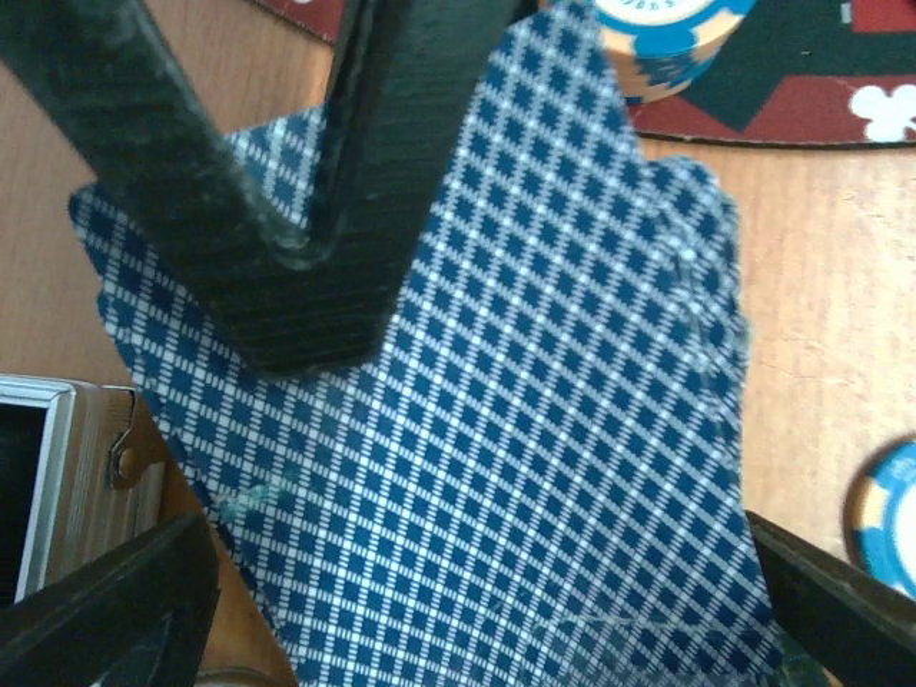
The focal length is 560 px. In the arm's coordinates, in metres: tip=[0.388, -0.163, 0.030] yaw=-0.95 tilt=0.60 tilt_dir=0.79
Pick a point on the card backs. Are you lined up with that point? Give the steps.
Card backs: at (501, 431)
Spot straight below the gripper: (461, 550)
Offset right in the picture ≈ 0.008 m
Offset up in the picture ≈ 0.020 m
Picture right, in the arm's axes = (cos(yaw), sin(yaw)) = (cos(-0.95), sin(-0.95)) = (0.582, -0.813)
Picture up, in the arm's axes = (-sin(yaw), cos(yaw)) = (0.813, 0.582)
Move = offset right × picture right + offset up × picture up = 0.008 × (0.582, -0.813) + 0.020 × (0.813, 0.582) = (0.021, 0.005) m
Goal = tip + move = (0.388, -0.163) + (0.021, 0.005) = (0.409, -0.158) m
Distance to move = √(0.021² + 0.005²) = 0.022 m
Lined up (within 0.02 m)? 0.022 ≥ 0.02, so no
